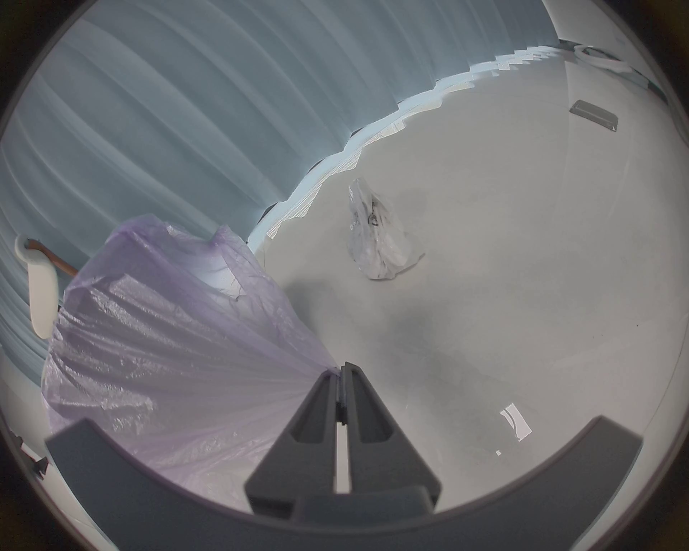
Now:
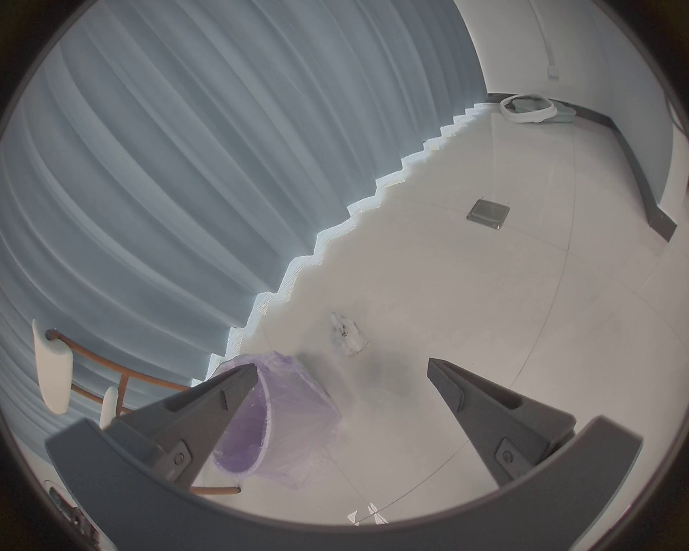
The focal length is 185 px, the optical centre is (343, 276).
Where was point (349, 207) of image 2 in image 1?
[399, 103]
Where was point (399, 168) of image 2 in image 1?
[466, 70]
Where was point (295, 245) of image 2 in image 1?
[320, 139]
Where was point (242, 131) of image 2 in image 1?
out of view
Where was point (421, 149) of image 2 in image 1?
[493, 60]
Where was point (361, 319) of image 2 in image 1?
[412, 220]
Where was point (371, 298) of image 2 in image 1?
[433, 188]
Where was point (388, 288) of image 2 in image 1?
[466, 173]
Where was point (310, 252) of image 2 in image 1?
[340, 148]
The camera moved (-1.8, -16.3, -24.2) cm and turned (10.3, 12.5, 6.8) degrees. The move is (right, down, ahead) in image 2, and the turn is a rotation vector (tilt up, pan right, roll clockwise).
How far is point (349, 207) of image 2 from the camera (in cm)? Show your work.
In image 1: (399, 103)
Lens distortion: too large to triangulate
Depth ≈ 81.1 cm
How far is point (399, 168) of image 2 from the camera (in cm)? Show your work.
In image 1: (466, 70)
Lens distortion: too large to triangulate
Depth ≈ 81.9 cm
